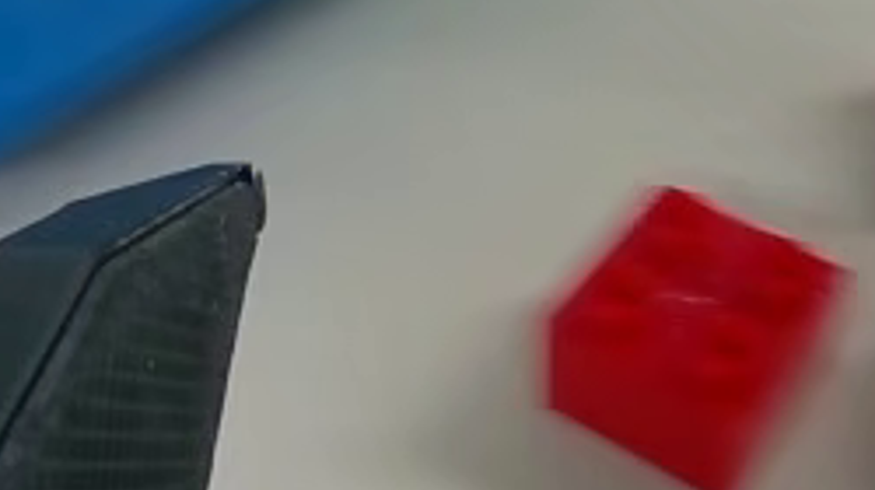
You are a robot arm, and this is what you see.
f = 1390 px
Planning a pinch grasp: is the red block near x=684, y=341 narrower than the 0.48 inches finger gap? Write 1 for yes and 0 for no.
Answer: 0
